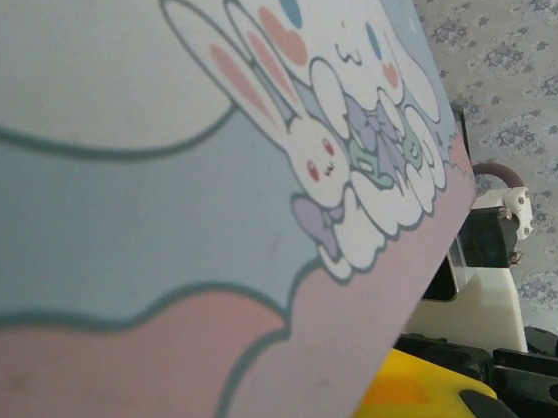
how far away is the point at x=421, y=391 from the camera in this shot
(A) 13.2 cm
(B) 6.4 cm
(B) 6.4 cm
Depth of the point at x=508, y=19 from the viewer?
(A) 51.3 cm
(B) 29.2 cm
(A) 51.3 cm
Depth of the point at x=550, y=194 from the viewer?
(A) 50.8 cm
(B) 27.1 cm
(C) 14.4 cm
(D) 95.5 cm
(A) 50.8 cm
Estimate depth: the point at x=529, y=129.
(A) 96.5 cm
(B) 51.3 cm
(B) 51.3 cm
